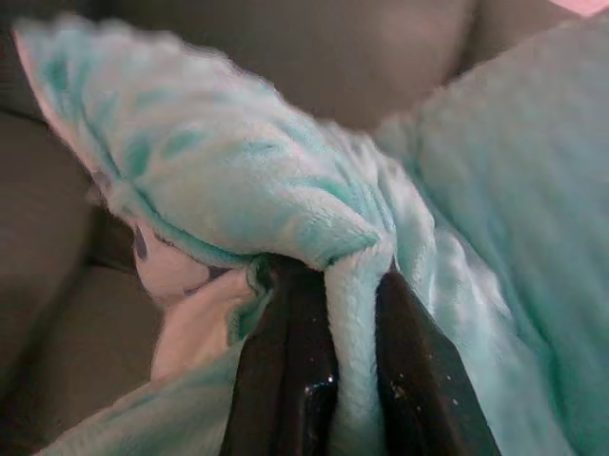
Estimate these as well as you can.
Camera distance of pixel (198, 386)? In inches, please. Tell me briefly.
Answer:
I'd estimate 2.7 inches.
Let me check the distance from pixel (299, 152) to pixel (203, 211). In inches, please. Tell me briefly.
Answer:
Approximately 1.0 inches.
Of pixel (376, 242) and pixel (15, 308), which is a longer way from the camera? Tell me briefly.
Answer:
I think pixel (15, 308).
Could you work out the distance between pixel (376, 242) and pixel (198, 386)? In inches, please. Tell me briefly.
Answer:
Somewhere around 1.6 inches.
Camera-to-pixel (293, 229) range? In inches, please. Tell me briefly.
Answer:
Depth: 2.8 inches.
